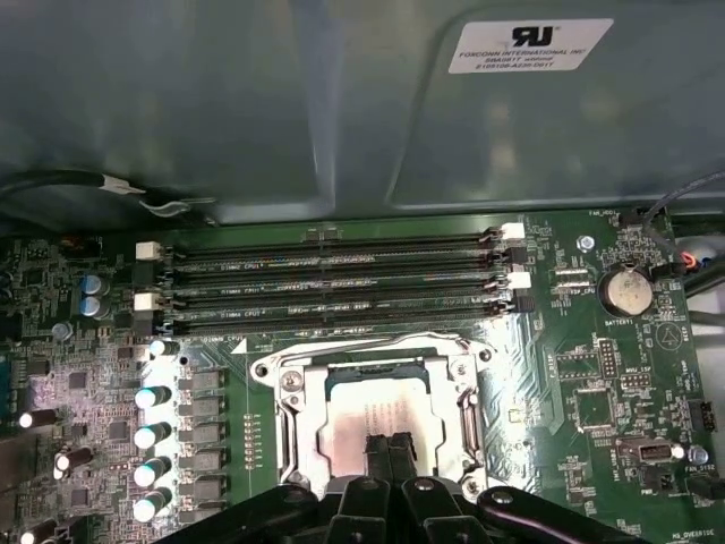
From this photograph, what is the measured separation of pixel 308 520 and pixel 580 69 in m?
0.122

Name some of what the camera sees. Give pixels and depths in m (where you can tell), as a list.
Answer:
- green motherboard [590, 385]: 0.194 m
- coin battery [622, 291]: 0.195 m
- loose cable [113, 187]

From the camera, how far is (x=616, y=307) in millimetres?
194

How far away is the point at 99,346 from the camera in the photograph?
0.611ft

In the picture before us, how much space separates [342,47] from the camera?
9.2cm

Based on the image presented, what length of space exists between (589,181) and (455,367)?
0.092m

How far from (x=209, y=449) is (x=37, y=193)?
112 millimetres

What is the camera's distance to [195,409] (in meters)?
0.178

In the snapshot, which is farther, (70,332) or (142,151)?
(70,332)

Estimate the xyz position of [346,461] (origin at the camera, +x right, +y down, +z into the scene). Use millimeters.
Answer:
(-6, 72, 177)

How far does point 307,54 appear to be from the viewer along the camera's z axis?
0.309 ft

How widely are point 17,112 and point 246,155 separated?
0.190ft

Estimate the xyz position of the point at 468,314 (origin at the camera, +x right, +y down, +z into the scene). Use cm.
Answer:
(4.6, 1.6, 19.4)

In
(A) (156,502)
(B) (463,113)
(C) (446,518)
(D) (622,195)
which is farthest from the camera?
(D) (622,195)

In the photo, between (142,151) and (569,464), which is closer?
(142,151)

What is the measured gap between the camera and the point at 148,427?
0.571ft

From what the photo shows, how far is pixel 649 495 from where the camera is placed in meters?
0.187

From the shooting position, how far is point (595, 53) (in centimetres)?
9.8
